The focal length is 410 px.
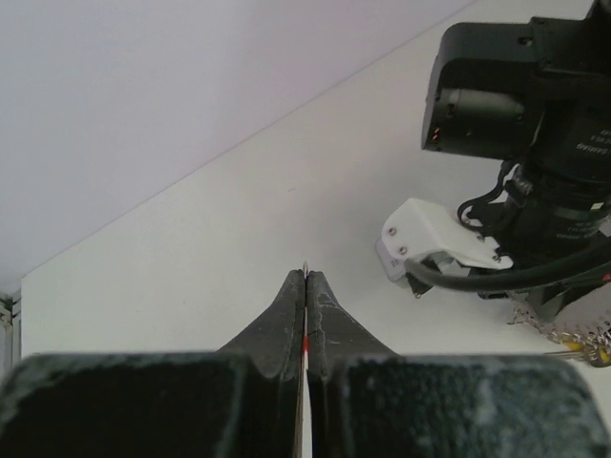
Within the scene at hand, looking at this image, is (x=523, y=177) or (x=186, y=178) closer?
(x=523, y=177)

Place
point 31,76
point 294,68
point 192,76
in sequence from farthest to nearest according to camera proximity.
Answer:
1. point 294,68
2. point 192,76
3. point 31,76

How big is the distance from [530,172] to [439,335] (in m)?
0.218

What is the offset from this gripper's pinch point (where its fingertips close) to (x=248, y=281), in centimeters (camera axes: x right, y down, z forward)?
(-7.3, 4.9, 37.8)

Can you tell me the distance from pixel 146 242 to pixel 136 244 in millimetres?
17

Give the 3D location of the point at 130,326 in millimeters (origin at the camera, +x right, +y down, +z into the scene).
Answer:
(-230, 128, 541)

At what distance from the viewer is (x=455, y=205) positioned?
0.502m

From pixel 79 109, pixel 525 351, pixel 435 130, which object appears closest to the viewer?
pixel 435 130

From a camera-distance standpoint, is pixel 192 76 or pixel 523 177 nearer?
pixel 523 177

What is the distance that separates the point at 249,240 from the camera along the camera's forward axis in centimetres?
57.1

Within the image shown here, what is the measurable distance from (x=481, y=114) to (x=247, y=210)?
0.435 meters

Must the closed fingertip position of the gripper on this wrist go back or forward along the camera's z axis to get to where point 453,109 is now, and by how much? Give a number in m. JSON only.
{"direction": "forward", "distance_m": 0.066}

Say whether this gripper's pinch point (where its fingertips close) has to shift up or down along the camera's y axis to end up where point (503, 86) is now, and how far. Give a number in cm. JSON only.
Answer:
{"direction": "up", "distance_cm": 9.0}

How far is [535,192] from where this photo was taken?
24.1 cm

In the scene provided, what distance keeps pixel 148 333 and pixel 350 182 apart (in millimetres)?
335

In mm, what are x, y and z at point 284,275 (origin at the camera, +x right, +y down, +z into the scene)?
(-27, 58, 516)

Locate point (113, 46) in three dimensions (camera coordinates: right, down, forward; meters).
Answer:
(-0.254, -0.241, 0.546)

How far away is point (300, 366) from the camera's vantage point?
0.068m

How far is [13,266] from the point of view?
2.155ft

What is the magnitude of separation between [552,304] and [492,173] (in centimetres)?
23.7

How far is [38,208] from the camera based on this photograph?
0.622 m

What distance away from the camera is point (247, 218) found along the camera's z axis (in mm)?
600

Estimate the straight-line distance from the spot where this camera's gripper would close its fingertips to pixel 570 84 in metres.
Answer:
0.156

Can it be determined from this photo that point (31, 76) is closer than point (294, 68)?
Yes

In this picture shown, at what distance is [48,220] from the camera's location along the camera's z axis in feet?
2.101

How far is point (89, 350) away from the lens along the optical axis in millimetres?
537

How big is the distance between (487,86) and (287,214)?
396 mm
